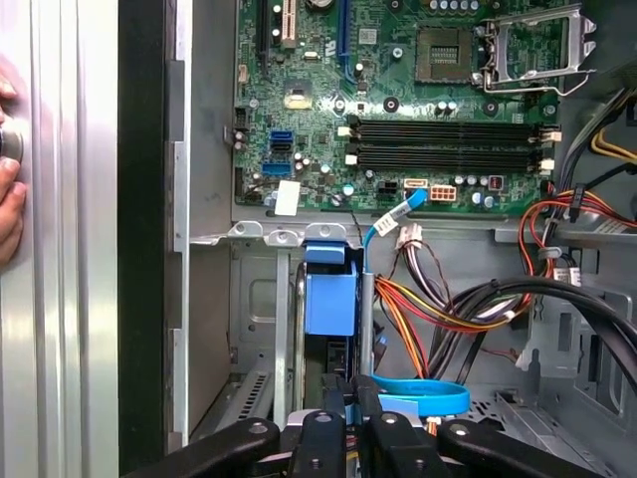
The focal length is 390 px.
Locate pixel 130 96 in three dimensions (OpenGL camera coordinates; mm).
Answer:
(-73, 57, -151)

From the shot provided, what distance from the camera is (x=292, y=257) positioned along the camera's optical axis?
0.18 m

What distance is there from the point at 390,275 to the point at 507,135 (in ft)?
0.45

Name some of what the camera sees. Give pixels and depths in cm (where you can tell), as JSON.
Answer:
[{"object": "disk", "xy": [330, 299], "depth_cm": 16.9}, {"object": "flat light-blue ribbon cable", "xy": [417, 396]}, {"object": "green motherboard", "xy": [398, 100], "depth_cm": 29.9}, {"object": "sheet-metal drive cage", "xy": [255, 299], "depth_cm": 32.8}]

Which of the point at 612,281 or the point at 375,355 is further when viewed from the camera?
the point at 375,355

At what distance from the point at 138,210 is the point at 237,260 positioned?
6.88 inches

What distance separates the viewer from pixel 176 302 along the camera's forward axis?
0.16 metres

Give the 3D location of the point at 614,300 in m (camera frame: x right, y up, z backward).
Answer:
(0.172, -0.033, -0.226)

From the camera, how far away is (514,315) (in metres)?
0.26

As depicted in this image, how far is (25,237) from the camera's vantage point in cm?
33.8

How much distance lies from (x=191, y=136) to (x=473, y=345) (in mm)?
261

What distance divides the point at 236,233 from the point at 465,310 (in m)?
0.17

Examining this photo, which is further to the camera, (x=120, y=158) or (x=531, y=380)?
(x=531, y=380)

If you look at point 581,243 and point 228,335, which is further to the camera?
point 228,335

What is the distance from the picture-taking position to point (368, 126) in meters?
0.30

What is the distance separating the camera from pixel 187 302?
0.16m

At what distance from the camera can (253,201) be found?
12.20 inches

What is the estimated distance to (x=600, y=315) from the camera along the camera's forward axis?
21.4 cm
